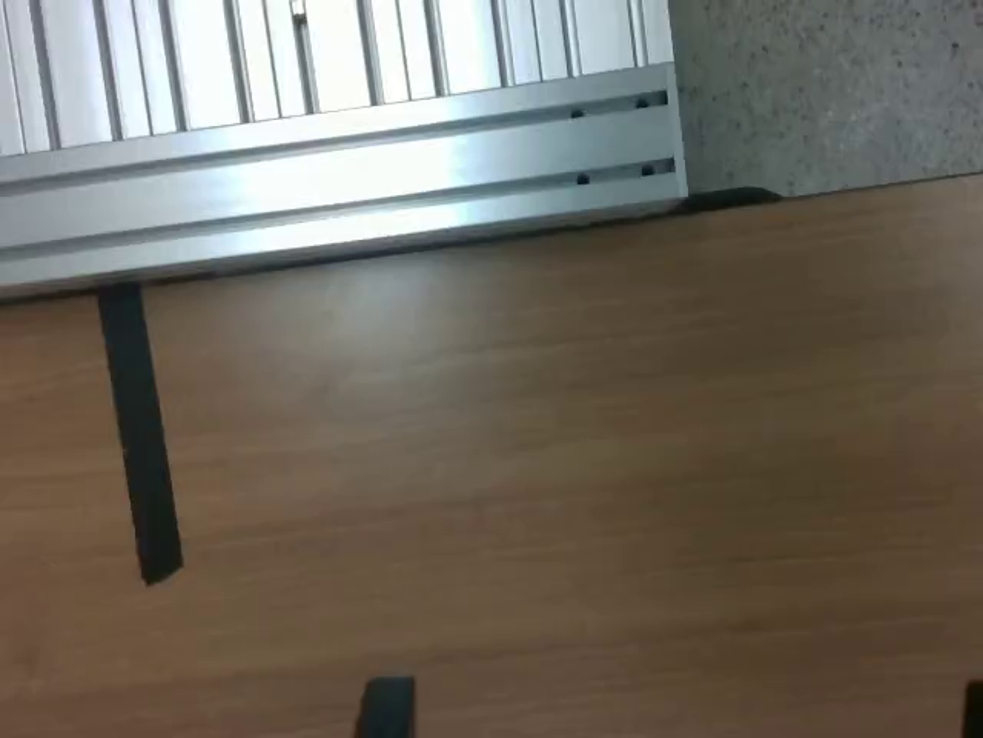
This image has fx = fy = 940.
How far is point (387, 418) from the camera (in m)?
0.499
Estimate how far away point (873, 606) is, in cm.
49.2
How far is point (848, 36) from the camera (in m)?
1.176
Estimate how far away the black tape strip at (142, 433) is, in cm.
51.5
